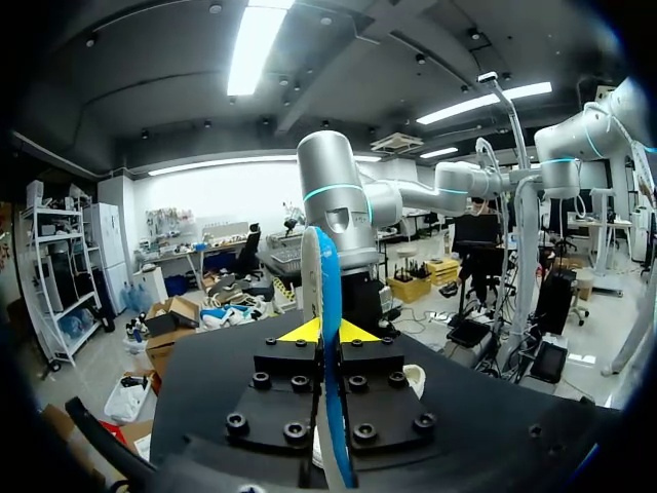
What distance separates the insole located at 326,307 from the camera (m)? Close to 0.101 m.
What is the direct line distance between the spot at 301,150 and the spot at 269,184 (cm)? roughly 473.3 cm
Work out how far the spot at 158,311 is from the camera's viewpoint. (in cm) That's 106.3 cm.
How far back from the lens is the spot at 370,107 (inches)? Around 159.0 in.
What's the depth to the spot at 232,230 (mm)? Approximately 4400 mm.
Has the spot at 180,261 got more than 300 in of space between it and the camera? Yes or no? no
